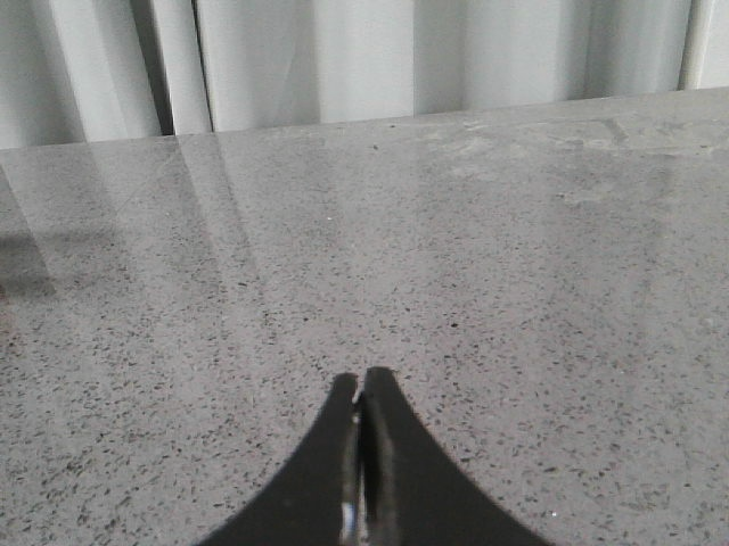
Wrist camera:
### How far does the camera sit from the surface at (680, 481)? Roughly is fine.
That's 18 cm.

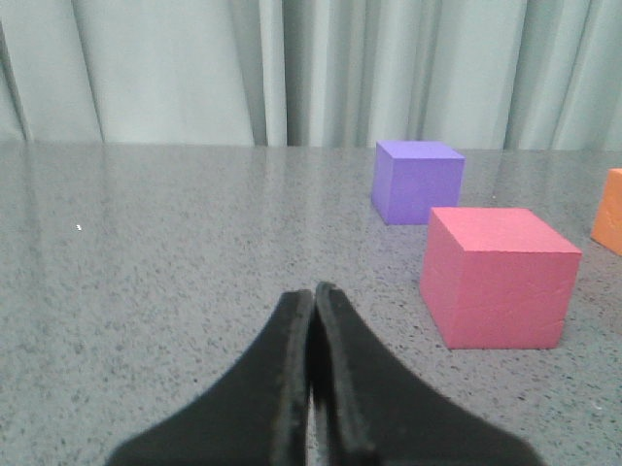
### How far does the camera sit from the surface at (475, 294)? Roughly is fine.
That's 24 cm.

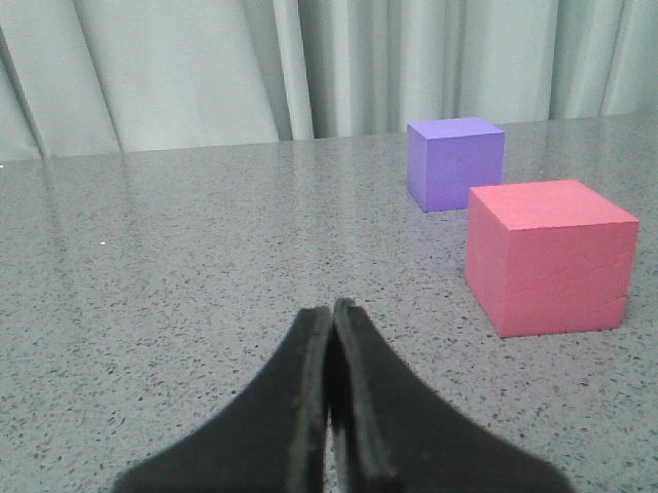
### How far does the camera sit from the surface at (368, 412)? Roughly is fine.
That's 7 cm.

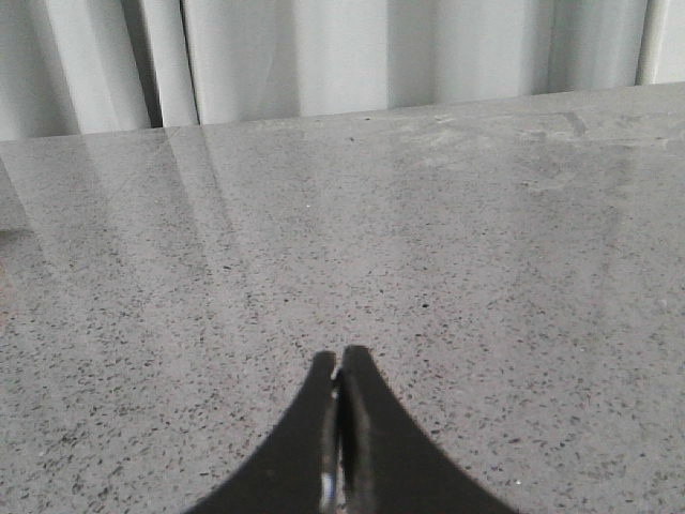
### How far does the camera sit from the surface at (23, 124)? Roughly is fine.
That's 65 cm.

